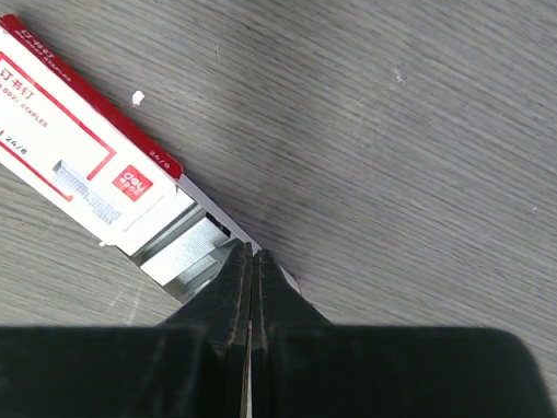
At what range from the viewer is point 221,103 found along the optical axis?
0.445 ft

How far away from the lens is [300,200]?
0.153 metres

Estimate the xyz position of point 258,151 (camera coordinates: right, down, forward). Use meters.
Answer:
(-0.007, -0.019, 0.144)

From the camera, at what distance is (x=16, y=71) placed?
0.119 meters

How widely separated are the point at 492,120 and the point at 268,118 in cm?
7.1

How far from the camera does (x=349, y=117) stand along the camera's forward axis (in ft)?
0.451

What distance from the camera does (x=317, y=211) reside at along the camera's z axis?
0.510 ft

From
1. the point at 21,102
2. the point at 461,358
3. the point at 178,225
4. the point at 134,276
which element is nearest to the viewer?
the point at 461,358

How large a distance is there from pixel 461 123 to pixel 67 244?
0.492 ft

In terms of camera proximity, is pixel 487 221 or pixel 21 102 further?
pixel 487 221

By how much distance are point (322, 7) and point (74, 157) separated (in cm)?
8.7

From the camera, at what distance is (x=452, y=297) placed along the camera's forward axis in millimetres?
175

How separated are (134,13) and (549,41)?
0.396 ft

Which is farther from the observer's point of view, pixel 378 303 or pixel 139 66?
pixel 378 303

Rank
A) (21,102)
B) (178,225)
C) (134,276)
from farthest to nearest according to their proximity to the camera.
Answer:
(134,276)
(178,225)
(21,102)

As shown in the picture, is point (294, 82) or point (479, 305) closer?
point (294, 82)

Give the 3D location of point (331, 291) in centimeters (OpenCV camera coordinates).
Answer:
(2.1, 3.3, 17.4)

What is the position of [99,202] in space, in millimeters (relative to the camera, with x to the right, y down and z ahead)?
(-60, -2, 140)

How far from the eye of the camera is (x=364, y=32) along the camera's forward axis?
0.124 metres

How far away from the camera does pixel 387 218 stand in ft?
0.514

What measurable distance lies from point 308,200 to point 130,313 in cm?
9.4

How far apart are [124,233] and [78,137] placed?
0.036m

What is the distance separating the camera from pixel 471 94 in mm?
133
